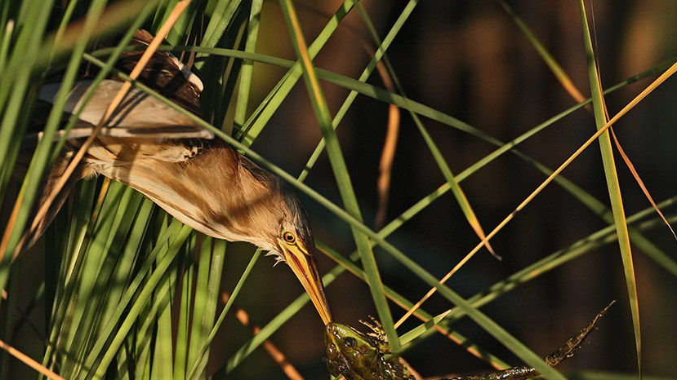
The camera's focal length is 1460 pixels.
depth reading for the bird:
0.827 m
